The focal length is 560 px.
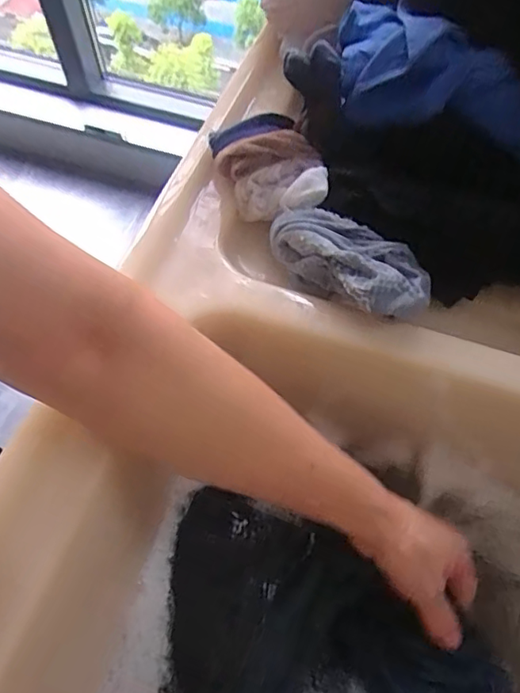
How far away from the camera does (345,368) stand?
39.9 cm

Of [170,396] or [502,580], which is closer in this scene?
[170,396]

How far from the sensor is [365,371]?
39.3 cm

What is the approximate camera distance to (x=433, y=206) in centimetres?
45.2

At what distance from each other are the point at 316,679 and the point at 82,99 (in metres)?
1.676

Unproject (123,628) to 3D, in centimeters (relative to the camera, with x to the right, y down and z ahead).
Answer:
(-9.1, 19.4, 38.5)

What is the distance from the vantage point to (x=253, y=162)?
1.363 ft

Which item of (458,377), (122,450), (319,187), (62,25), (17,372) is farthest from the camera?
(62,25)

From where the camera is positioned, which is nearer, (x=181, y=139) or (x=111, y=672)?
(x=111, y=672)

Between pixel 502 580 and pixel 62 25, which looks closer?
pixel 502 580

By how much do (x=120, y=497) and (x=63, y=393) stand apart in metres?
0.120

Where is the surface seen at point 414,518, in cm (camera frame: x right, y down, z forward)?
(10.8, 11.9, 36.6)

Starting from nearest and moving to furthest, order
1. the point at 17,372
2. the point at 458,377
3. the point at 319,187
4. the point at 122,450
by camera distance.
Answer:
the point at 17,372 → the point at 122,450 → the point at 458,377 → the point at 319,187

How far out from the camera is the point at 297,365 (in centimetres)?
41.7

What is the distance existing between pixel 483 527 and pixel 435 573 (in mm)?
88

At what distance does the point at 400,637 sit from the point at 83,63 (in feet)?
5.482

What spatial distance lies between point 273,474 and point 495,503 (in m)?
0.202

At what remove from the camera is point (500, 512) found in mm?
415

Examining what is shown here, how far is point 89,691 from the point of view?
1.210 feet

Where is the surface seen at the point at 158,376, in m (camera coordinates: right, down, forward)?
(-0.052, 0.017, 0.301)

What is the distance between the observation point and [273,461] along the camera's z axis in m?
0.328

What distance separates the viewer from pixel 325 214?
1.295ft

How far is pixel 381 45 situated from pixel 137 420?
30.8 centimetres
